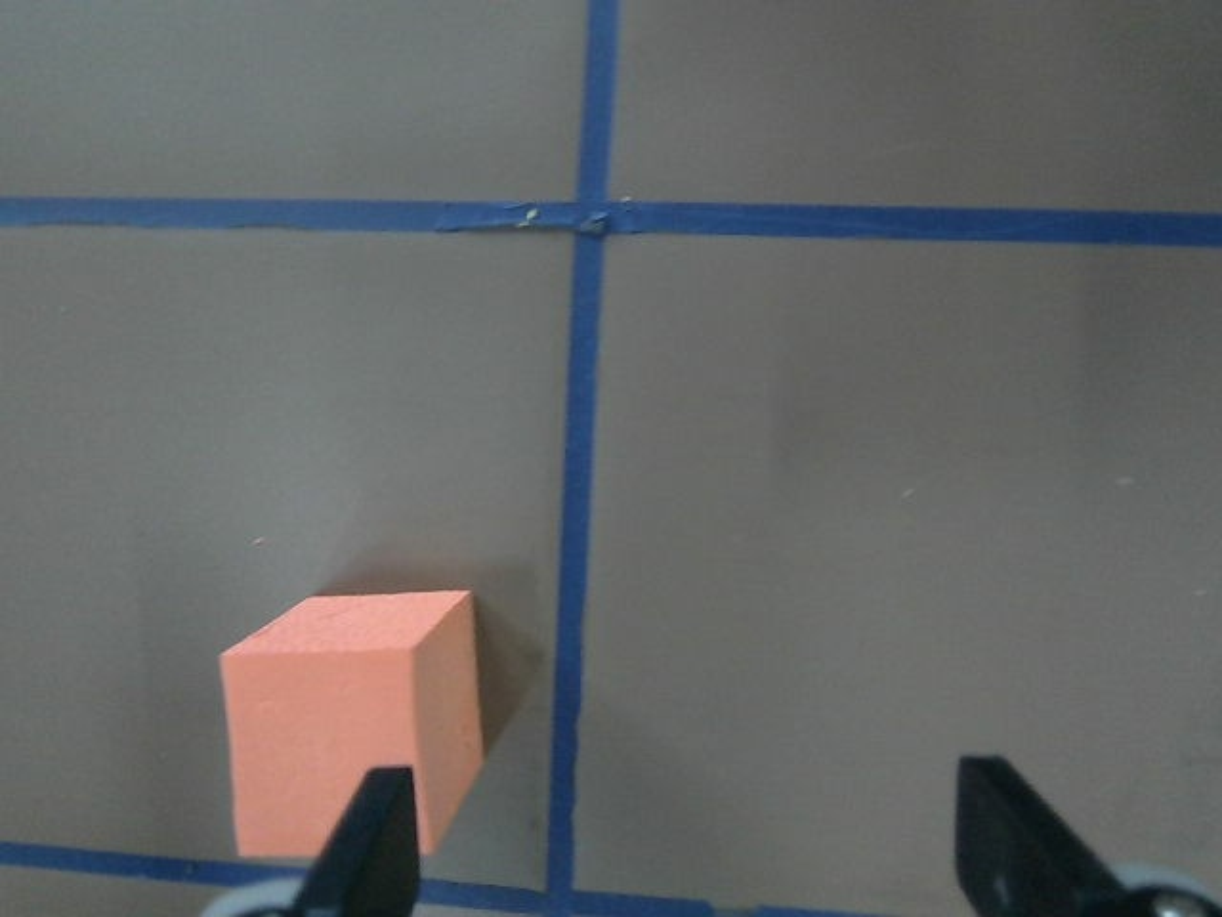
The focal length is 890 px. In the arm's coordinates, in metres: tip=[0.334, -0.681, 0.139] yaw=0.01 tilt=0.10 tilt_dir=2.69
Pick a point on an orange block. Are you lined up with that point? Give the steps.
Orange block: pixel (350, 686)
Going straight down, the gripper lands at: (690, 609)
Gap right in the picture ≈ -0.093 m
Gap up in the picture ≈ -0.007 m
Picture right, in the arm's axes = (cos(yaw), sin(yaw)) = (cos(0.01), sin(0.01)) = (1.000, 0.010)
Picture up, in the arm's axes = (-sin(yaw), cos(yaw)) = (-0.010, 1.000)
Move = gap right × picture right + gap up × picture up = -0.093 × (1.000, 0.010) + (-0.007) × (-0.010, 1.000) = (-0.093, -0.008) m
Goal = tip + move = (0.334, -0.681) + (-0.093, -0.008) = (0.241, -0.689) m
Length of the move = √((-0.093)² + (-0.008)²) = 0.093 m
Lined up (within 0.02 m)? 0.093 ≥ 0.02, so no
